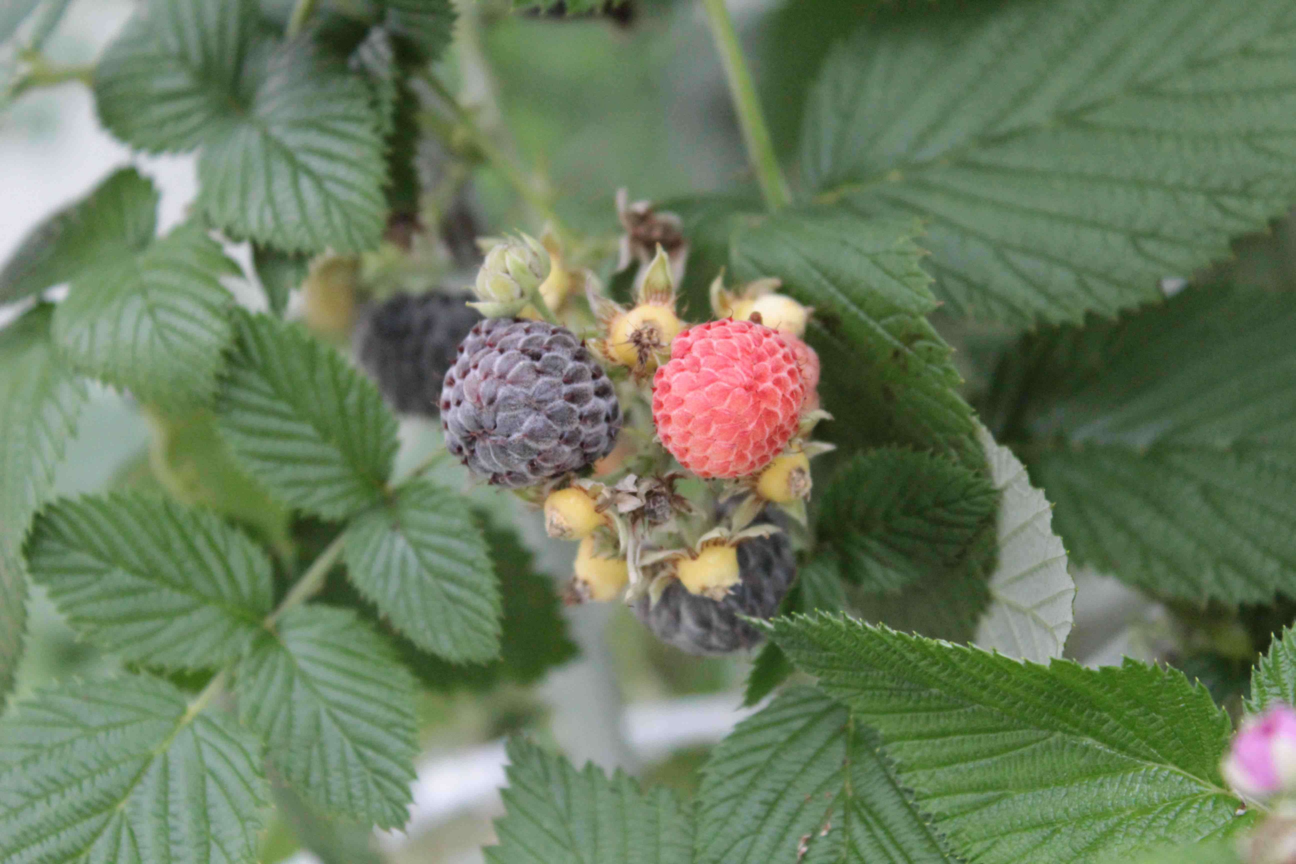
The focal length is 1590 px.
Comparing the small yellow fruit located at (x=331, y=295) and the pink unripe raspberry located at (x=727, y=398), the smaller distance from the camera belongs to the pink unripe raspberry.
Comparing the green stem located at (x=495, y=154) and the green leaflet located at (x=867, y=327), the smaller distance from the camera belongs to the green leaflet.
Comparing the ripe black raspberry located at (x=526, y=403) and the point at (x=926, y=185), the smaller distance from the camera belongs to the ripe black raspberry located at (x=526, y=403).
